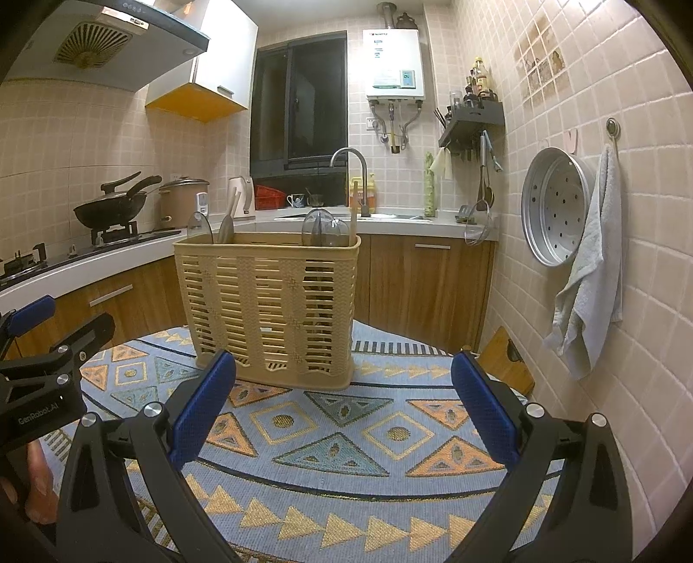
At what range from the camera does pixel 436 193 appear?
144.5 centimetres

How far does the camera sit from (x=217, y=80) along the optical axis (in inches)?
37.34

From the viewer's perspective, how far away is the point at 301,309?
0.764ft

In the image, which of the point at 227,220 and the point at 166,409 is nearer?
the point at 166,409

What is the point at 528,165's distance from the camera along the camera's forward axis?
2.017 ft

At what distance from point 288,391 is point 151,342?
23.1cm

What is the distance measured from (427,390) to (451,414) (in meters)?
0.04

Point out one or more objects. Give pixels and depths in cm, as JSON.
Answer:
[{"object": "steamer tray", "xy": [554, 208], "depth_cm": 49.1}]

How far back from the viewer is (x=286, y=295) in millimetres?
229

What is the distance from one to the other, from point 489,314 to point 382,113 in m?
1.28

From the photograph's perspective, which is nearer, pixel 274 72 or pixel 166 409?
pixel 166 409

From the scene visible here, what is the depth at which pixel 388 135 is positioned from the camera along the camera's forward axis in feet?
4.67

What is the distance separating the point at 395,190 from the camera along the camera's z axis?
1538mm

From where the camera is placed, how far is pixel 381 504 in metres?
0.14

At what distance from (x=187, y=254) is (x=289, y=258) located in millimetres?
110

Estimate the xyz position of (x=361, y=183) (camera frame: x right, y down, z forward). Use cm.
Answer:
(9.1, -58.1, 148.9)

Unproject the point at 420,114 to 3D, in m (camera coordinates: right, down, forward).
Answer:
(0.453, -1.022, 1.344)
